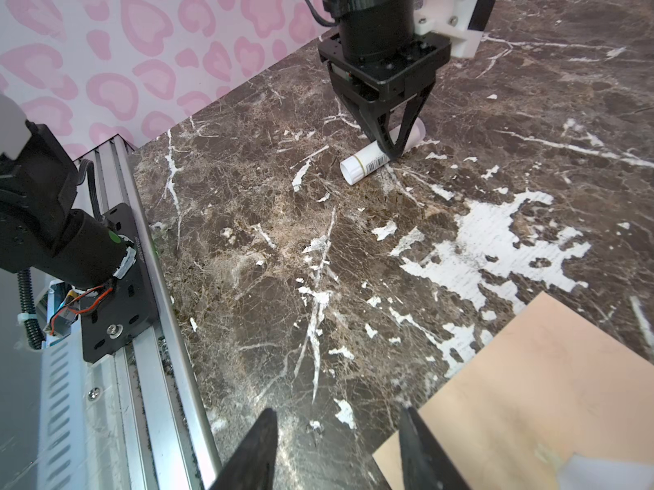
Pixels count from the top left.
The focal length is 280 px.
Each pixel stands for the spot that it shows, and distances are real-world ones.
Q: Length of the straight line joining the spot at x=520, y=241 and the spot at x=299, y=161? Answer in a sentence.
A: In the real scene, the spot at x=520, y=241 and the spot at x=299, y=161 are separated by 24.9 cm, point to point.
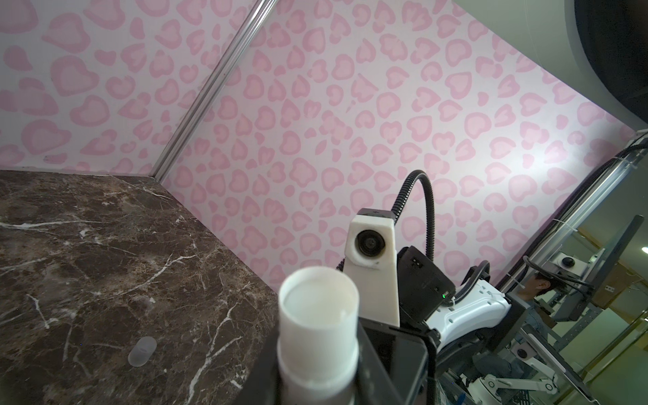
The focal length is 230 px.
Q: Length of the straight line joining the spot at x=428, y=27 and the spot at x=229, y=321? Answer in a sentence.
A: In the real scene, the spot at x=428, y=27 and the spot at x=229, y=321 are separated by 88.7 cm, point to point.
